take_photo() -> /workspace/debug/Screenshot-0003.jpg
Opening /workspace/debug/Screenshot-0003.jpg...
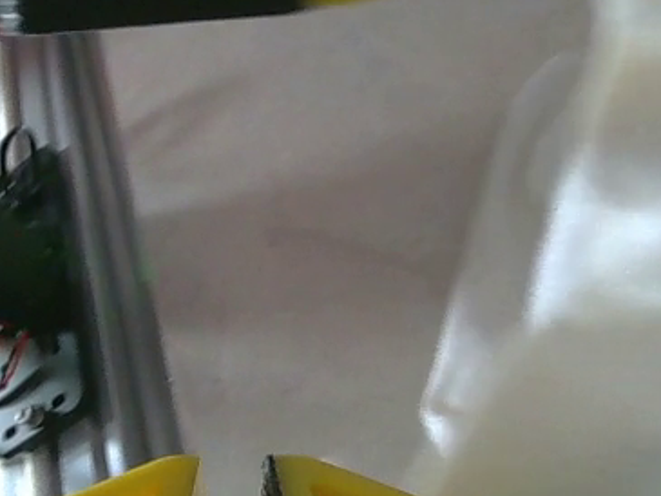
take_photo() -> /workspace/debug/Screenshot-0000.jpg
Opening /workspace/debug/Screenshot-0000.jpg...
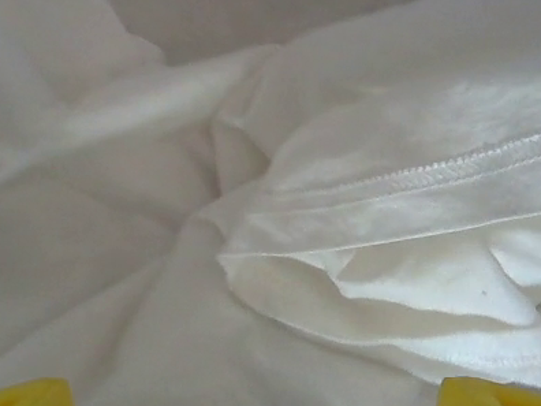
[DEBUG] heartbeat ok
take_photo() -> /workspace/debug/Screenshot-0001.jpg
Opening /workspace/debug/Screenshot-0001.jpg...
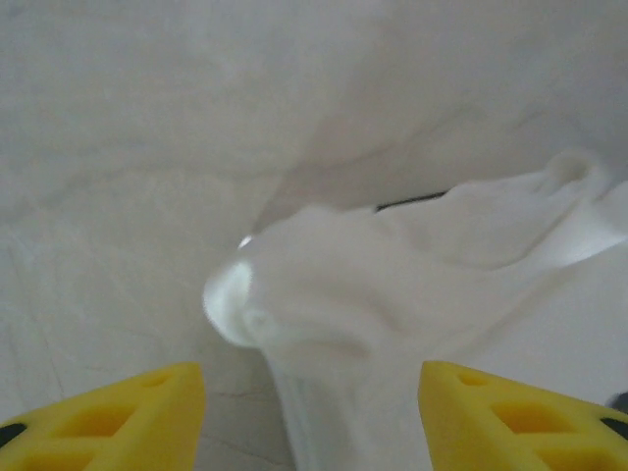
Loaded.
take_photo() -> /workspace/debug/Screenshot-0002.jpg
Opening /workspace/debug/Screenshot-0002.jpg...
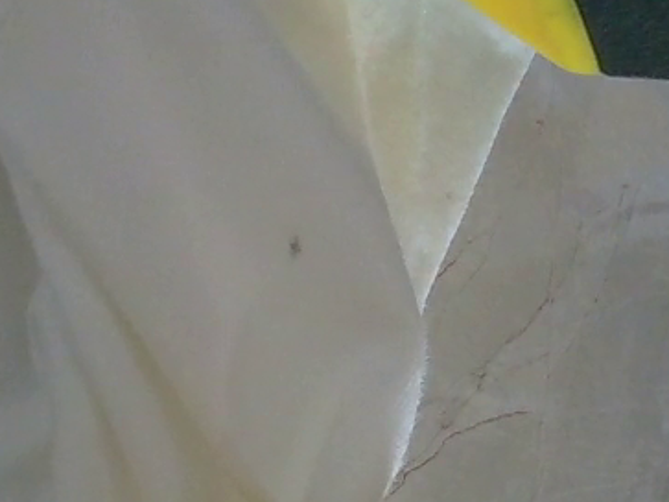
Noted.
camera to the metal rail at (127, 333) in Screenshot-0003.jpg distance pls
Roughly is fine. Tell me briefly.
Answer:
Its depth is about 350 millimetres.
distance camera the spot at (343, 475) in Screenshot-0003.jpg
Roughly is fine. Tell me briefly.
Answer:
Estimated at 85 millimetres.
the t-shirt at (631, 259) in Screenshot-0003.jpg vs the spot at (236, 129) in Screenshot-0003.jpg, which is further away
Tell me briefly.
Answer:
The spot at (236, 129) in Screenshot-0003.jpg is the more distant one.
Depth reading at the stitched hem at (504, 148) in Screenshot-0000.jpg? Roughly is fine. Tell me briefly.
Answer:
Somewhere near 149 millimetres.
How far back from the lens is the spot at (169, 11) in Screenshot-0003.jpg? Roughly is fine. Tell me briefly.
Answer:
Roughly 62 millimetres.
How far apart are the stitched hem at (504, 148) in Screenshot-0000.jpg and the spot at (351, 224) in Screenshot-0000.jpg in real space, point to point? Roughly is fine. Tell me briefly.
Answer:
It comes to 51 millimetres.
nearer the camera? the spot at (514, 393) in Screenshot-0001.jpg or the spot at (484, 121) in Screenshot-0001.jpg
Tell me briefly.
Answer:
The spot at (514, 393) in Screenshot-0001.jpg is in front.
